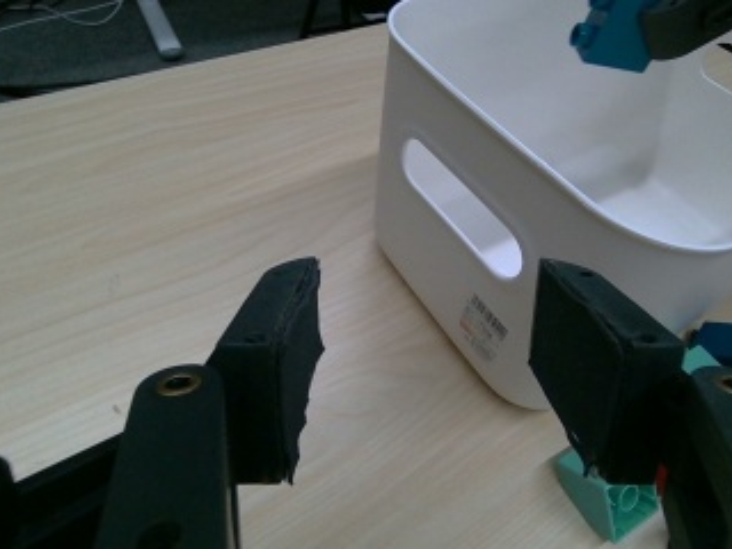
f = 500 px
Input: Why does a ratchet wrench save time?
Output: It turns a fastener one way and swings back freely, so you needn't lift it off and refit it.
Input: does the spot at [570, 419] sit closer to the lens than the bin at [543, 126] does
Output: Yep
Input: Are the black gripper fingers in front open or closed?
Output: The gripper fingers are open, with a gap between them.
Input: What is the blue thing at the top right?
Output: A toy building block
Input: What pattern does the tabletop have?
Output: Light wood grain
